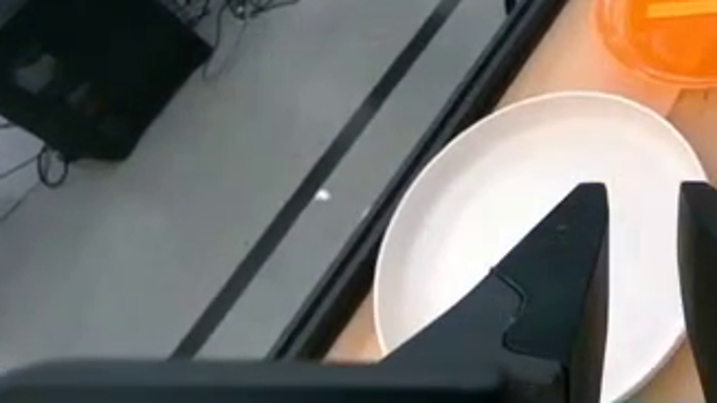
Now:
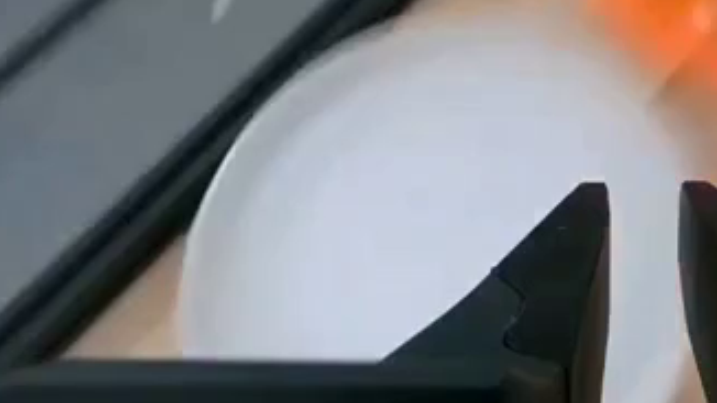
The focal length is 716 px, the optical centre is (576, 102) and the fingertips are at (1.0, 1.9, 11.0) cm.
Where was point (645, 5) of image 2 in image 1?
[649, 59]
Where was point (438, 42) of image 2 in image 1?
[513, 120]
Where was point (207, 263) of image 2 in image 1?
[390, 290]
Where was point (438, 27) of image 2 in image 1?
[513, 109]
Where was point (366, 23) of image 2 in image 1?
[461, 128]
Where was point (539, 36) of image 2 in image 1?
[579, 96]
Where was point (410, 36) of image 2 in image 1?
[493, 121]
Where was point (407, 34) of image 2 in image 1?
[491, 120]
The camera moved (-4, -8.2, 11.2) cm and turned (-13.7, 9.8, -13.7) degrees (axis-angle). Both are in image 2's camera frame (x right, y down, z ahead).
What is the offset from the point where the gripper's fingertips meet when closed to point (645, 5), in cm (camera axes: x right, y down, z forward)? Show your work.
Match in image 1: (649, 59)
Lens distortion: small
With the camera's turn undone = (649, 59) rotated by (13.7, -9.8, 13.7) degrees = (557, -112)
Disparity in y = -112 - 5 = -117 px
Pixels from centre = -112 - 102 = -214 px
Depth = (focal length * move down - pixels from centre * move ahead) / disparity = (716 * (-8.2) - (-214) * 11.2) / (-117) = (-5871.2 - (-2396.8)) / (-117) = -3474.4 / (-117) = 29.7 cm
Right of the camera = (x - centre x) * depth / focal length = (645 - 576) * 29.7 / 716 = 2.9 cm
Down from the camera = (y - centre y) * depth / focal length = (5 - 102) * 29.7 / 716 = -4.0 cm
Offset = (right, down, depth) - fingertips = (2.9, -4.0, 29.7) - (1.0, 1.9, 11.0) = (1.9, -5.9, 18.7) cm
Is that point where the fingertips would close? no
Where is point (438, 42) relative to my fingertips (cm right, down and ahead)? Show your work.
Match in image 1: (513, 120)
Lens distortion: small
With the camera's turn undone = (513, 120) rotated by (13.7, -9.8, 13.7) degrees = (402, -86)
Disparity in y = -86 - 42 = -128 px
Pixels from centre = -86 - 102 = -188 px
Depth = (focal length * move down - pixels from centre * move ahead) / disparity = (716 * (-8.2) - (-188) * 11.2) / (-128) = (-5871.2 - (-2105.6)) / (-128) = -3765.6 / (-128) = 29.4 cm
Right of the camera = (x - centre x) * depth / focal length = (438 - 576) * 29.4 / 716 = -5.7 cm
Down from the camera = (y - centre y) * depth / focal length = (42 - 102) * 29.4 / 716 = -2.5 cm
Offset = (right, down, depth) - fingertips = (-5.7, -2.5, 29.4) - (1.0, 1.9, 11.0) = (-6.7, -4.4, 18.4) cm
Is that point where the fingertips would close? no
